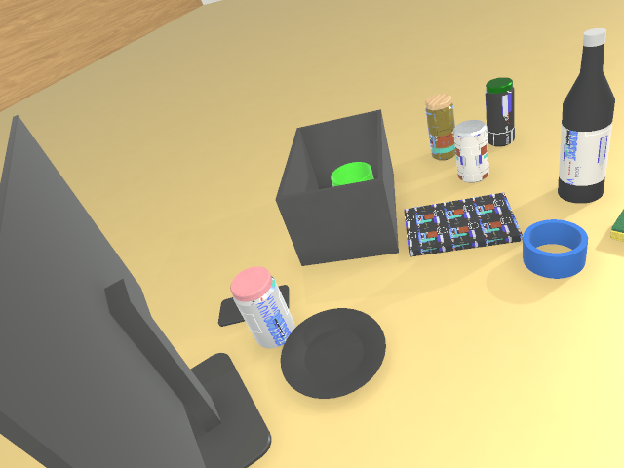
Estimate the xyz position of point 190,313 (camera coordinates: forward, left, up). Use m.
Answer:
(0.904, 0.246, -0.161)

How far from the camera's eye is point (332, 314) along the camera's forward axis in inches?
30.55

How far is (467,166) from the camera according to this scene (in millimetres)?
956

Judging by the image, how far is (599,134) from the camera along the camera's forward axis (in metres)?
0.749

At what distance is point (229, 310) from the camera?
86.6 cm

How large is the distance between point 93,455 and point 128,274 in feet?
1.876

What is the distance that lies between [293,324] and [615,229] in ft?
1.836

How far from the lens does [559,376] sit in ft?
1.949

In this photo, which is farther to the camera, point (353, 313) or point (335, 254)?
point (335, 254)

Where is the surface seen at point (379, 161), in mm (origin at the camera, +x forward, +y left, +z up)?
(826, -126, 135)

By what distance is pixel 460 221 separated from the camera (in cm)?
87.0

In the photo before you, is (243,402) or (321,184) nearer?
(243,402)

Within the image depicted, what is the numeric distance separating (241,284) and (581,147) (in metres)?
0.627

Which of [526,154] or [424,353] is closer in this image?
[424,353]

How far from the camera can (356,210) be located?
2.683ft

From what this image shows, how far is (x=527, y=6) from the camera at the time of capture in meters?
1.797

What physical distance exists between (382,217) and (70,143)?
183.1cm

